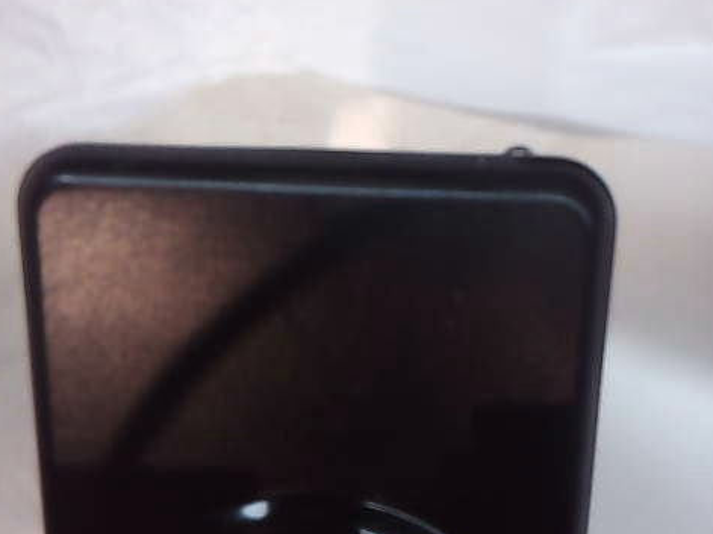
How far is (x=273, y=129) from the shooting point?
193 millimetres

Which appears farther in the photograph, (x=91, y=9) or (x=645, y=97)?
(x=91, y=9)

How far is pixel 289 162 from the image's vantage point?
0.08 metres

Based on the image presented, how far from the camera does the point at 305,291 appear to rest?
79 mm

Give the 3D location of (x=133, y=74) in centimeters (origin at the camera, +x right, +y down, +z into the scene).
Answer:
(-6.8, -5.9, 21.6)

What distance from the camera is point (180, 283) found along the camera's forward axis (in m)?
0.08

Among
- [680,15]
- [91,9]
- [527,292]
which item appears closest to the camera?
[527,292]

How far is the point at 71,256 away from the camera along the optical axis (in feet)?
0.27

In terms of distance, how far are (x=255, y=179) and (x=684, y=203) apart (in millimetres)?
103

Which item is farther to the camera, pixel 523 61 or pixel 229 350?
pixel 523 61

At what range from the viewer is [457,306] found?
3.09 inches

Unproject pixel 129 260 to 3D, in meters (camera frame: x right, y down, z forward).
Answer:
(-0.026, -0.001, 0.081)

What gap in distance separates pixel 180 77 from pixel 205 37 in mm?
14

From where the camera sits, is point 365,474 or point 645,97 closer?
point 365,474

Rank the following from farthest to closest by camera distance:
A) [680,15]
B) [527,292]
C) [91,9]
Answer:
[91,9], [680,15], [527,292]

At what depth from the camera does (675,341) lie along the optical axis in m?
0.15

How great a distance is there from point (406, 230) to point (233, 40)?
0.454 ft

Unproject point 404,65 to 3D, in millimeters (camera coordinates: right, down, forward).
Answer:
(12, -50, 172)

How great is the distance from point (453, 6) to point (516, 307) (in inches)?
4.27

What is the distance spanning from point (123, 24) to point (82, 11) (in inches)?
0.76

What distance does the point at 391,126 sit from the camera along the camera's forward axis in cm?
17.5

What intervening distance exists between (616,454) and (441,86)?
0.10m

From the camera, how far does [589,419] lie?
81 mm
